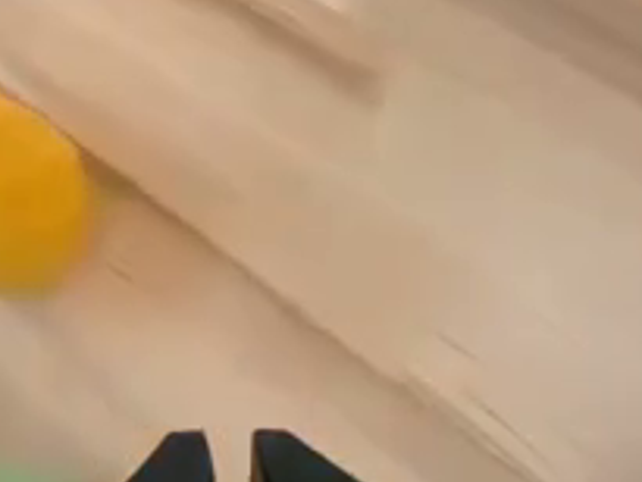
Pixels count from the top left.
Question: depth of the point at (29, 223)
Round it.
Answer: Roughly 36 cm.

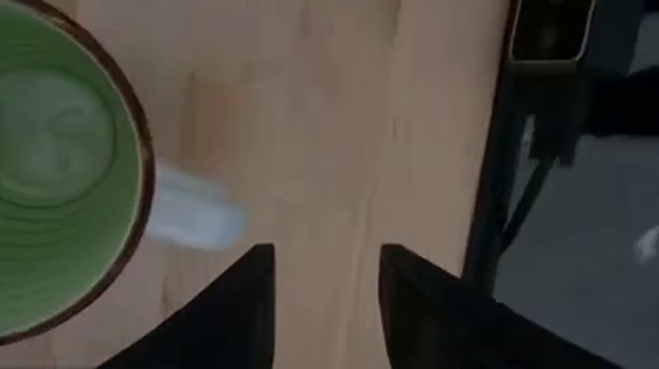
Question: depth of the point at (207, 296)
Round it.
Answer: Roughly 8 cm.

